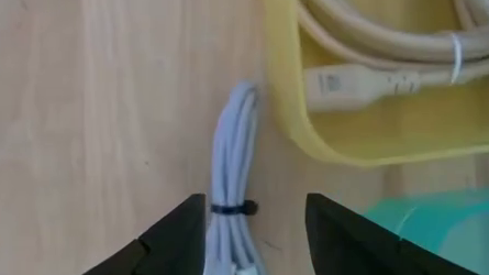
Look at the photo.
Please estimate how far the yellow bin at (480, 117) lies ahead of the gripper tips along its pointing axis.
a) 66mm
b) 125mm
a) 66mm
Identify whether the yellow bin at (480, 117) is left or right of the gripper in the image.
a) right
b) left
a) right
